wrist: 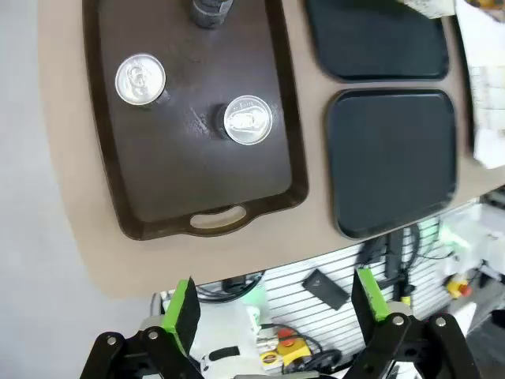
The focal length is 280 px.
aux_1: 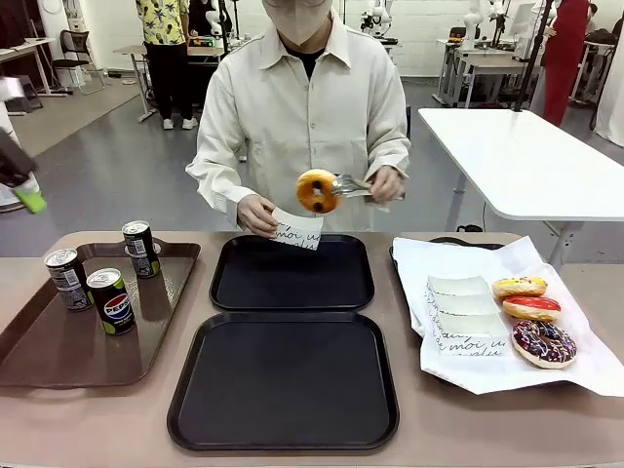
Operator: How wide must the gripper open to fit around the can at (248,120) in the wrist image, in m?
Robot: I'd say 0.052 m.
